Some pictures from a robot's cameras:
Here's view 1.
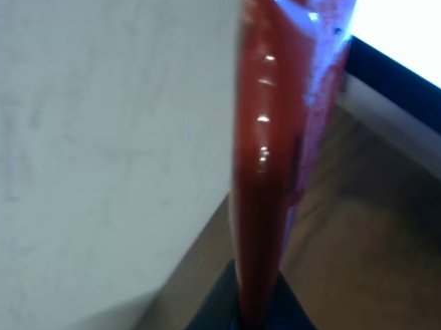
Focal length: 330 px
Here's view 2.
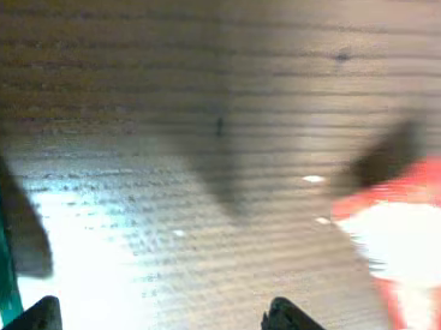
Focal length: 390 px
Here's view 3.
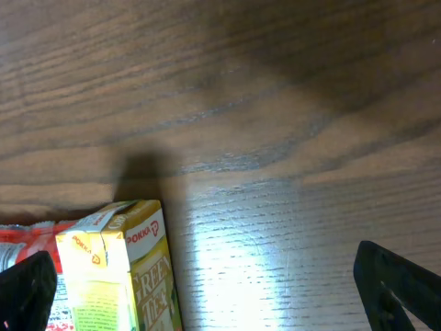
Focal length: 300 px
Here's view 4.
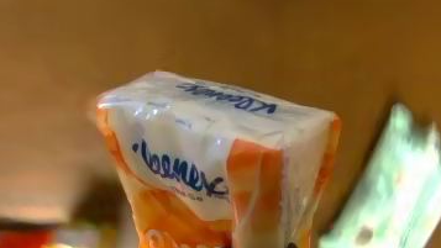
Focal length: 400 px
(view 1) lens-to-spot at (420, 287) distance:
12.6 centimetres
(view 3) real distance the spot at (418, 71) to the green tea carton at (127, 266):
17.1 centimetres
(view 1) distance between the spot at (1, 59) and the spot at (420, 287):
18.7 centimetres
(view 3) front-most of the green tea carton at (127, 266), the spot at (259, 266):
the green tea carton at (127, 266)
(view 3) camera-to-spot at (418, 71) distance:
15.3 centimetres
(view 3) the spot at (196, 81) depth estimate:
17.3 centimetres
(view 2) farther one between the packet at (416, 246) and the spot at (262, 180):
the packet at (416, 246)
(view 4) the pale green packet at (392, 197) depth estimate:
33.7 centimetres
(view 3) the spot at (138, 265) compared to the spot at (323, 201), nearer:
the spot at (138, 265)
